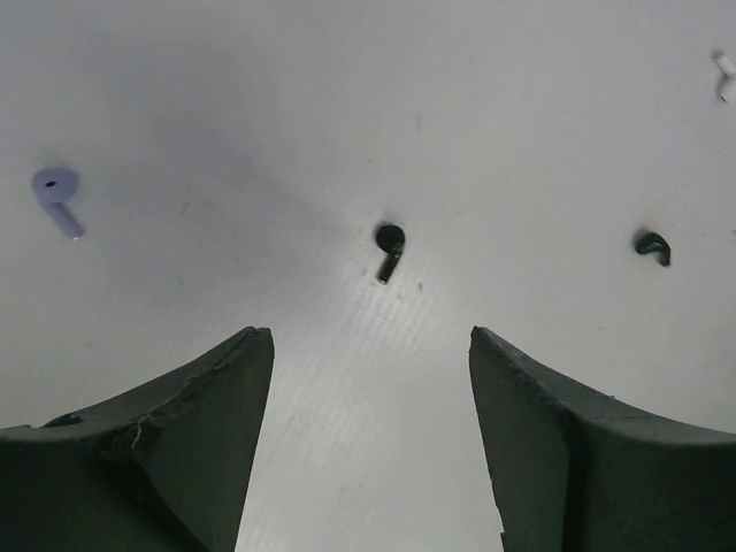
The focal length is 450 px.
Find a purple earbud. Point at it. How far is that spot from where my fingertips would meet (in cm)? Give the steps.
Where the fingertips would meet: at (368, 335), depth ≈ 14.9 cm
Purple earbud: at (54, 184), depth ≈ 20.4 cm
Forward = object depth - fingertip depth = 20.4 - 14.9 = 5.5 cm
Right of the fingertips ≈ -14.3 cm
Down from the fingertips ≈ -6.2 cm
Straight-line distance = √(forward² + right² + down²) = √(5.5² + (-14.3)² + (-6.2)²) = 16.5 cm
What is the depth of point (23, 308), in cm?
21.0
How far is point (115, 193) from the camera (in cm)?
21.1
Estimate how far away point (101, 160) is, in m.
0.206
